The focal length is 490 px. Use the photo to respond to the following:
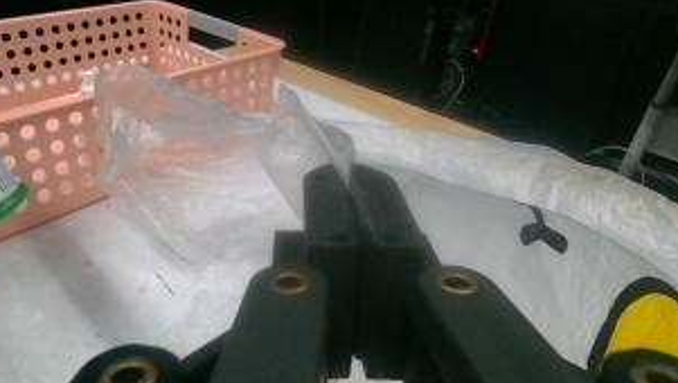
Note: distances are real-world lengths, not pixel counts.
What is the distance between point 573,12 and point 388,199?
5.953 feet

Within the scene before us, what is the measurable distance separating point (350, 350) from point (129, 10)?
51.4 centimetres

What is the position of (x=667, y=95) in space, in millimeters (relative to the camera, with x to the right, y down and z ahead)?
(918, -269, 1429)

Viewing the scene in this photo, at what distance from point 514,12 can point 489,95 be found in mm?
320

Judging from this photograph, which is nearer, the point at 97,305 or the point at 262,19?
the point at 97,305

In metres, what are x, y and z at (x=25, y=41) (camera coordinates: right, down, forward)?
(-0.291, -0.139, 0.433)

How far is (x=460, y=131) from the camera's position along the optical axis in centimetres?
51.9

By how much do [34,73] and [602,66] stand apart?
1.628 m

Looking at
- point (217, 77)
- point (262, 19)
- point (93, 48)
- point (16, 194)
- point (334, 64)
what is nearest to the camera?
point (16, 194)

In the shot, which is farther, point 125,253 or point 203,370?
point 125,253

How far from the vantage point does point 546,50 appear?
1.746 m

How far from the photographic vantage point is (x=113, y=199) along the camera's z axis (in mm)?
345

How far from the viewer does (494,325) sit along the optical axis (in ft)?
0.212

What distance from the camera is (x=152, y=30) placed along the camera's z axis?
1.713 ft

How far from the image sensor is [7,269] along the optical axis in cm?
27.8

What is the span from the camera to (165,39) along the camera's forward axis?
20.38 inches

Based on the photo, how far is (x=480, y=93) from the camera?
1.996m

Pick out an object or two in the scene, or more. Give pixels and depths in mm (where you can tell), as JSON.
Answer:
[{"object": "basket", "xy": [77, 57], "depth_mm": 483}, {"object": "film", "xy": [201, 161]}]
